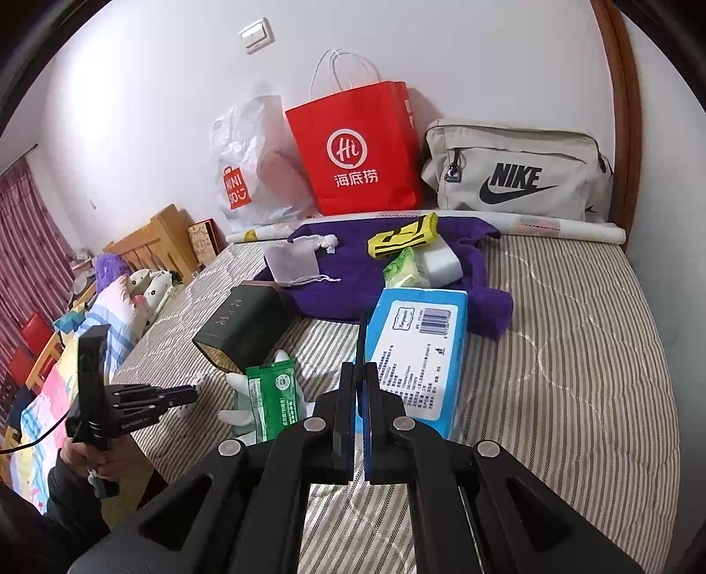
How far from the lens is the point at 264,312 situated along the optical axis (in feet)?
1.067

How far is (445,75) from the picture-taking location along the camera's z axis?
38.9 centimetres

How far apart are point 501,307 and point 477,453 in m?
0.221

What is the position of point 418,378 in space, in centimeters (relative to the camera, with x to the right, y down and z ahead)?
(4.6, 5.9, 19.6)

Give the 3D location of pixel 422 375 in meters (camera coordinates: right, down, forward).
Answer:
(0.049, 0.058, 0.197)

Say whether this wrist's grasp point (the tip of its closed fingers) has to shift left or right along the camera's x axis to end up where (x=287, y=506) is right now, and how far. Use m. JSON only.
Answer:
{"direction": "left", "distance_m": 0.016}

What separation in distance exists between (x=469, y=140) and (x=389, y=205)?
212 millimetres

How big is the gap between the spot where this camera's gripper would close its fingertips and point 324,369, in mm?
182

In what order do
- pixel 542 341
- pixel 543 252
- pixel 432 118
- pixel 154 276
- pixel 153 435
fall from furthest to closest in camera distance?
pixel 154 276
pixel 432 118
pixel 543 252
pixel 153 435
pixel 542 341

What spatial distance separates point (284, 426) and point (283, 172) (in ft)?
1.725

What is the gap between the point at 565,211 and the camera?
34.5 cm

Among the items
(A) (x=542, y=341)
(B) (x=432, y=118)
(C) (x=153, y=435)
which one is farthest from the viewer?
(B) (x=432, y=118)

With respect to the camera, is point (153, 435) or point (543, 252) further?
point (543, 252)

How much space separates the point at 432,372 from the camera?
196mm

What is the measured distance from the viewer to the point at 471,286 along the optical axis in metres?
0.307

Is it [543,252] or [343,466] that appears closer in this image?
[343,466]

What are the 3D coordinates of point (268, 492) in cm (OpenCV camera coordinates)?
(-2.1, 4.4, 4.8)

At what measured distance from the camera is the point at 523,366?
23.4 cm

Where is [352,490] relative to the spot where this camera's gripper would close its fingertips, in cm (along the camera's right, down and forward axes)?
(-0.6, 12.8, 6.2)

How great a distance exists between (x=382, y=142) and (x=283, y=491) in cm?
51.9

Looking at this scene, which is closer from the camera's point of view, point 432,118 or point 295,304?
point 295,304

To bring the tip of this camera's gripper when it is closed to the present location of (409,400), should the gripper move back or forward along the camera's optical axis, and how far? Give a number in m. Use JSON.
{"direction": "forward", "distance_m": 0.055}

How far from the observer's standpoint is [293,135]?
0.487 m

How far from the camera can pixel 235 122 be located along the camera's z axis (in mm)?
469

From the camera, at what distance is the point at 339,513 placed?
0.178m

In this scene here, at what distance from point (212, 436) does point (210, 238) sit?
2.842 feet

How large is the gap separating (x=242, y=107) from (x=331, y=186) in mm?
286
